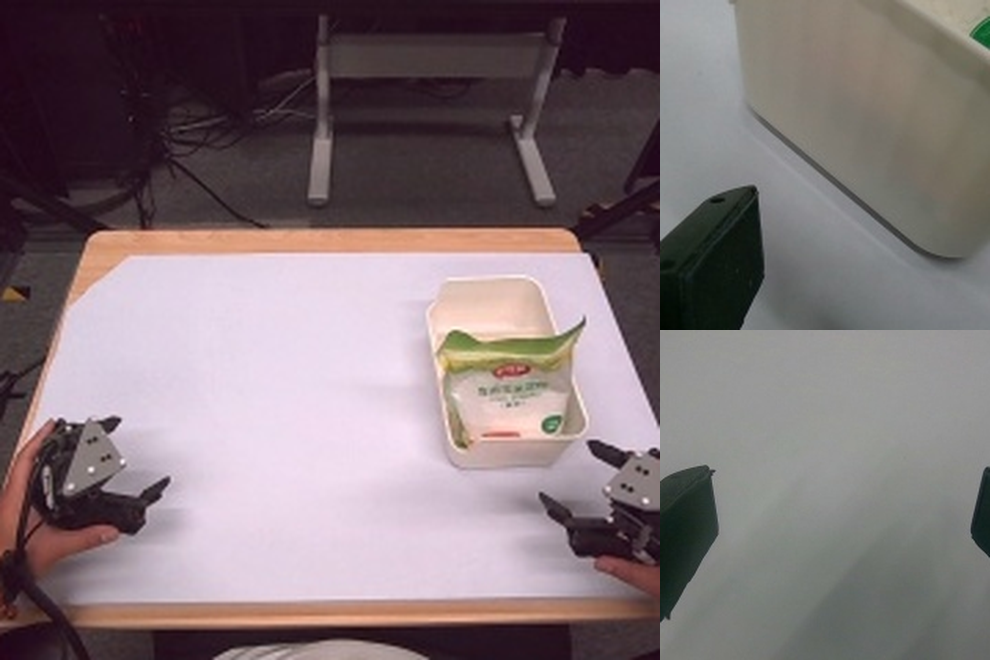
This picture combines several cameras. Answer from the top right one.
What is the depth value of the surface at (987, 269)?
around 6.4 in
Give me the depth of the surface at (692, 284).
around 2.5 in
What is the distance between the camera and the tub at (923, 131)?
around 4.6 in
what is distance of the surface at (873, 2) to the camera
around 4.2 in
